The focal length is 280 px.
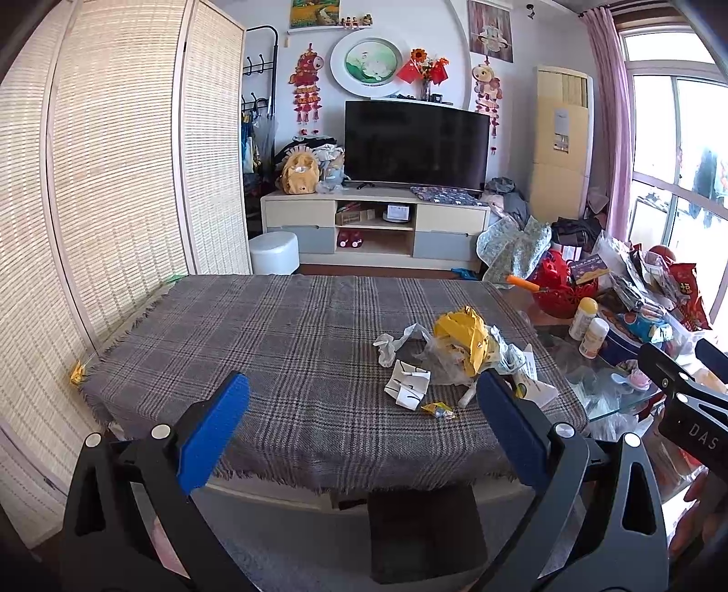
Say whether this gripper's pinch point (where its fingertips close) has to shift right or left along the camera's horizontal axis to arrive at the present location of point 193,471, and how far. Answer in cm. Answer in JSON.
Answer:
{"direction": "left", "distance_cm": 5.4}

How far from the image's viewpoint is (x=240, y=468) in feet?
1.17

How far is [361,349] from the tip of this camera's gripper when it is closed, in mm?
393

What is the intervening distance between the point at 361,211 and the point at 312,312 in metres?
1.32

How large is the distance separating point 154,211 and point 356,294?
710 mm

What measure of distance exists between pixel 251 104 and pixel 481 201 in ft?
6.33

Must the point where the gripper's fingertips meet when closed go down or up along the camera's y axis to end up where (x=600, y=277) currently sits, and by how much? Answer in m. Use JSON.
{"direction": "up", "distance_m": 0.076}

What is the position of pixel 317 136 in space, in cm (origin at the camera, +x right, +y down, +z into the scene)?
(-37.0, -122.6, 193.4)

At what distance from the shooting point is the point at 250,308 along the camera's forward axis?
2.062ft

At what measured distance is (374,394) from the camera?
420 mm

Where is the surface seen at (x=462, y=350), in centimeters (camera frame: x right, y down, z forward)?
(15.1, 8.9, 40.8)

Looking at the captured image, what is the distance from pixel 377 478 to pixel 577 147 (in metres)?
2.21

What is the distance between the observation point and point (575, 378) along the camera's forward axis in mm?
459

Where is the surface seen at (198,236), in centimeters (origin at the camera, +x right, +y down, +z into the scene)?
(-63.5, -21.7, 91.5)

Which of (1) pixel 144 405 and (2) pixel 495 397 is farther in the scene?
(1) pixel 144 405

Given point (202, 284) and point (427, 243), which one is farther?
point (427, 243)

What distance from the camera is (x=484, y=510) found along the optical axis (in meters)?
0.50

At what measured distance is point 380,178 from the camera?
194.5 centimetres

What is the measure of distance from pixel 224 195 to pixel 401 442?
1.17 metres

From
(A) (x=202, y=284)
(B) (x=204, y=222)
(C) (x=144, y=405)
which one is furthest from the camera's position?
(B) (x=204, y=222)

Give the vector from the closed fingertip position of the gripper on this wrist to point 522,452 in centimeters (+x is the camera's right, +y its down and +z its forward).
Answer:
(5.1, 1.7, -6.1)

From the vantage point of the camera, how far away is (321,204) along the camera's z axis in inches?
66.05

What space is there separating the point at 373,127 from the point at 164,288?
67.77 inches

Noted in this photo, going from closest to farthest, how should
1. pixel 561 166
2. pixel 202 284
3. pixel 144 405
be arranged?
pixel 144 405 → pixel 202 284 → pixel 561 166

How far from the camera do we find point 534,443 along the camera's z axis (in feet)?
0.21

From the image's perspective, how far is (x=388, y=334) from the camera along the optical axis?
22.12 inches

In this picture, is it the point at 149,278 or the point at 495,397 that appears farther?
the point at 149,278
